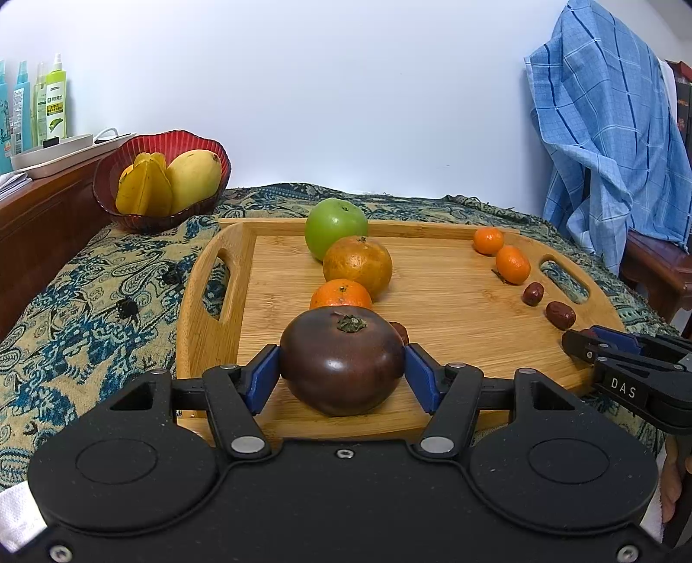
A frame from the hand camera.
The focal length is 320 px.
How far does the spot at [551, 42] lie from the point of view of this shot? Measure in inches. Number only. 19.6
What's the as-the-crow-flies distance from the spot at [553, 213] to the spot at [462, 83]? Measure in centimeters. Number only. 39.5
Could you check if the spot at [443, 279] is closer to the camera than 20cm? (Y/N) N
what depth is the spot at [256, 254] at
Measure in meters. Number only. 0.310
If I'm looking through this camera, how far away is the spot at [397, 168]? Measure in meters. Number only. 0.675
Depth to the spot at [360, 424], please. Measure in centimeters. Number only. 14.1
